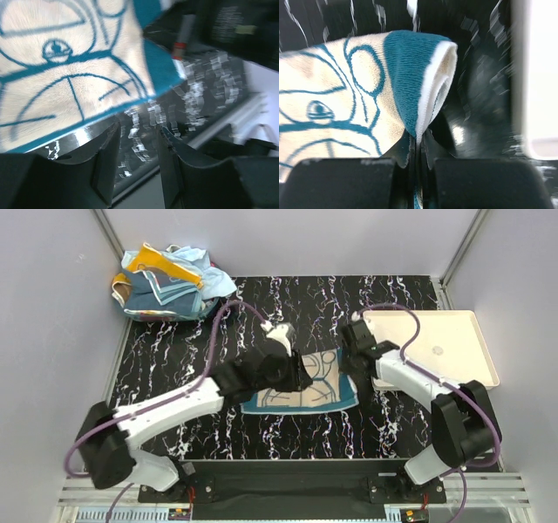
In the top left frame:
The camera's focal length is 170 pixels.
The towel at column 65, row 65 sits 0.17 m from the gripper's fingertips.
